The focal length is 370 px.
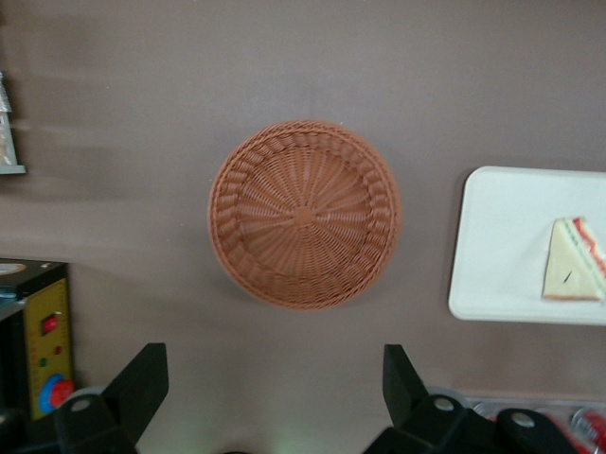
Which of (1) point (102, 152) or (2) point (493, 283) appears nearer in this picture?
(1) point (102, 152)

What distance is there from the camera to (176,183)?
1.949ft

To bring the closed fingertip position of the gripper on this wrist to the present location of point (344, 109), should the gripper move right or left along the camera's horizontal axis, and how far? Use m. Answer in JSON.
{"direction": "right", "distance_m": 0.073}

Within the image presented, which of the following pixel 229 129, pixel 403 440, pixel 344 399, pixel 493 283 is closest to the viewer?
pixel 403 440

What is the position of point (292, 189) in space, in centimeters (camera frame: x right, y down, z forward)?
(-2.2, -6.8, 58.9)

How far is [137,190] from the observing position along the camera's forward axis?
59.6 centimetres

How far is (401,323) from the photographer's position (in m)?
0.65

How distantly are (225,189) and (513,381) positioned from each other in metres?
0.62

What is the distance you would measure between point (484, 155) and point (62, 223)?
702 millimetres

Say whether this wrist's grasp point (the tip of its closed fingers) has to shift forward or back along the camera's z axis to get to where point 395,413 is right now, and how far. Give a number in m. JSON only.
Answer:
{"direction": "back", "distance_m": 0.036}

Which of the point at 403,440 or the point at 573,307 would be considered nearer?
the point at 403,440

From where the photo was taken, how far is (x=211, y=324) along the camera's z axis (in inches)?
25.40

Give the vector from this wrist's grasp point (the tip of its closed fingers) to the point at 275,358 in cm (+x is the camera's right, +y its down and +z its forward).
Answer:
(-4.3, 17.7, 49.7)

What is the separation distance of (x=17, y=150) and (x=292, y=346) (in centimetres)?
55.2

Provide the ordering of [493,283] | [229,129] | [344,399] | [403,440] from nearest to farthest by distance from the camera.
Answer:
1. [403,440]
2. [229,129]
3. [493,283]
4. [344,399]

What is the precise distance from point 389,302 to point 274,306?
0.20m

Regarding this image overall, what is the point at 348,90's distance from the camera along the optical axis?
0.57 m

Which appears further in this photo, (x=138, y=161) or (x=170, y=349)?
(x=170, y=349)

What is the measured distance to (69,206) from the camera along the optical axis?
599mm

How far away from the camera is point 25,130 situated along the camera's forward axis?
0.57m

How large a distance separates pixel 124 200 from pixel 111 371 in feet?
1.03

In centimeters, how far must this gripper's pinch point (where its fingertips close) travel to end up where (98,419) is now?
7.8

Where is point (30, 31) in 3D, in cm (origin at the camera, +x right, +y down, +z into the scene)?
(-40.8, -29.8, 54.5)

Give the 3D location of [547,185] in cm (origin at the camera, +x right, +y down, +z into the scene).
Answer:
(40.0, -7.6, 60.3)

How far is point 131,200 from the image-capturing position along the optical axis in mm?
599

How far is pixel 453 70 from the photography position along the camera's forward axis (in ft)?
1.86

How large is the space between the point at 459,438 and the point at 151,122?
600 mm
